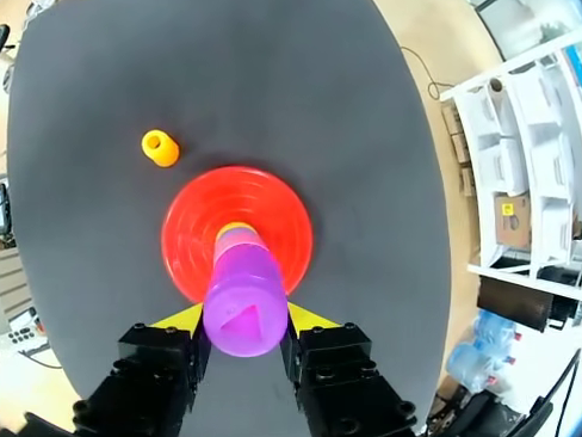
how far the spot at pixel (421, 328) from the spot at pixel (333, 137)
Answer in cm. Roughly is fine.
around 35 cm

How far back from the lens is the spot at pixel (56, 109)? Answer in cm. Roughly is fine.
around 21 cm

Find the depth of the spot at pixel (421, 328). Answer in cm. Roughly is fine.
around 37 cm

